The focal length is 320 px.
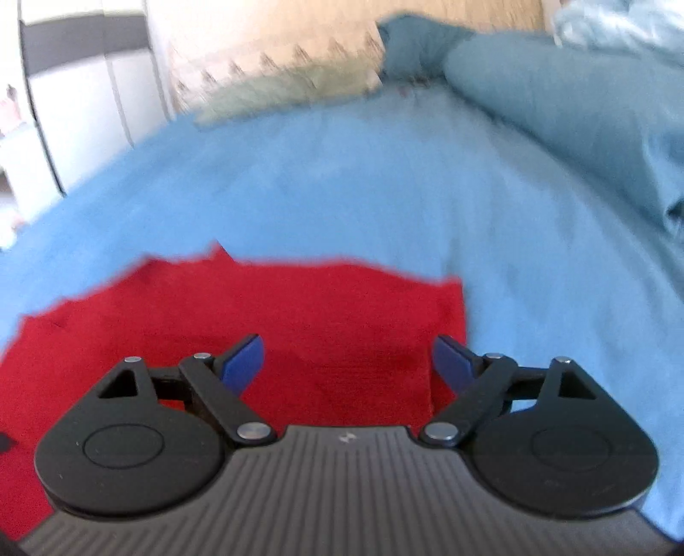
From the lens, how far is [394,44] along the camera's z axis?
974 millimetres

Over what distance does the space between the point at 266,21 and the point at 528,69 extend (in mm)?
1213

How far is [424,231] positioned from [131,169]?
850 millimetres

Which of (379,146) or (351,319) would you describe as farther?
(379,146)

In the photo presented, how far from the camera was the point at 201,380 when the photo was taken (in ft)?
0.251

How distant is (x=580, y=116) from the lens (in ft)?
0.786

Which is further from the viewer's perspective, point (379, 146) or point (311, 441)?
point (379, 146)

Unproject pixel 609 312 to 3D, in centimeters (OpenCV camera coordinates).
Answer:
(16.2, 2.4, 14.9)

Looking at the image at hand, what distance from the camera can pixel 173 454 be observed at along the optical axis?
4.7 centimetres

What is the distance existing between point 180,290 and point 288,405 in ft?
0.482

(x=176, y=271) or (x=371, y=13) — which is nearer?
(x=176, y=271)

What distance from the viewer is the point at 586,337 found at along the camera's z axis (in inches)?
5.57

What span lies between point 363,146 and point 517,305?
1.226ft

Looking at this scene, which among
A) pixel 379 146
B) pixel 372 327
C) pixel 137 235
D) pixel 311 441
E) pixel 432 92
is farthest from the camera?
pixel 432 92

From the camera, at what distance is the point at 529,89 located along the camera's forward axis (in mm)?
333

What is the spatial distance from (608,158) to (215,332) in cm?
36.7

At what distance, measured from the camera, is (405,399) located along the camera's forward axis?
0.143 m

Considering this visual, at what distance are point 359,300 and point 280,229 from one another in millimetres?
132

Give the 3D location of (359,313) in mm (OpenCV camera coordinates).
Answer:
(6, 24, 190)

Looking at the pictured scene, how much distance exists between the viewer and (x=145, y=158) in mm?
767

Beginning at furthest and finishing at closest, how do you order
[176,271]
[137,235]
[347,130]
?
[347,130] > [137,235] > [176,271]

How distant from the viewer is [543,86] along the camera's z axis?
0.990ft

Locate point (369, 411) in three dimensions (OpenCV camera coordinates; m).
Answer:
(0.009, 0.065, 0.140)
